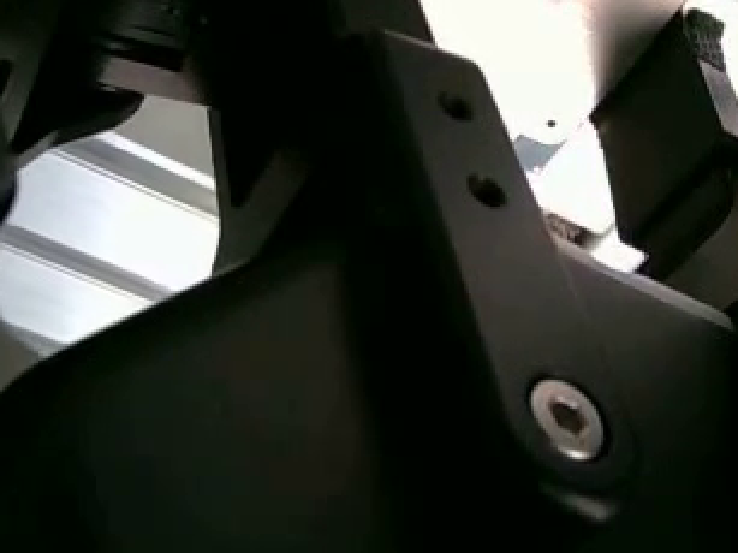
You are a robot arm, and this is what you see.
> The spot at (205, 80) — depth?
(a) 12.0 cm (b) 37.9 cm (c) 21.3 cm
a
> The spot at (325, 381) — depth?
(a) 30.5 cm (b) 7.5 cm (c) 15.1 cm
b
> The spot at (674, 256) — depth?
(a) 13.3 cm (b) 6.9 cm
a
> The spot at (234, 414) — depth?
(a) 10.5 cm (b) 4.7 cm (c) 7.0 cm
c
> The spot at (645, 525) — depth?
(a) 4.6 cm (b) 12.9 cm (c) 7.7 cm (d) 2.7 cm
c
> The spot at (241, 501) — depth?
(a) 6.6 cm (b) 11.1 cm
a
